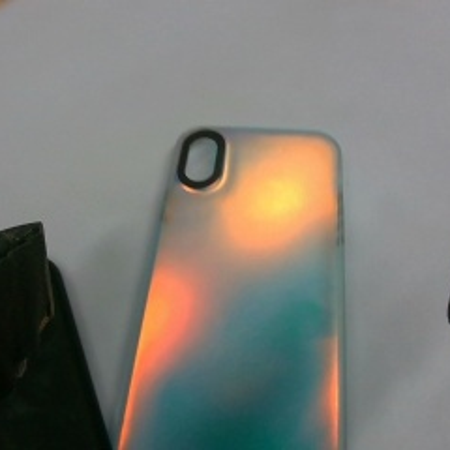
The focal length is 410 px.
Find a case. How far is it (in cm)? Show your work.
Position in the image: (246, 310)
Opposite edges: (149, 288), (342, 291)
Size in pixels = sqrt((342 - 149)^2 + (291 - 288)^2) = 193 px
True size ≈ 7.6 cm
Depth = focal length * true size / size in pixels = 410 * 7.6 / 193 = 16.1 cm
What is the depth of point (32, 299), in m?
0.08
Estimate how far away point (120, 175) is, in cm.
19.2
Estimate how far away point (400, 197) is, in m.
0.18
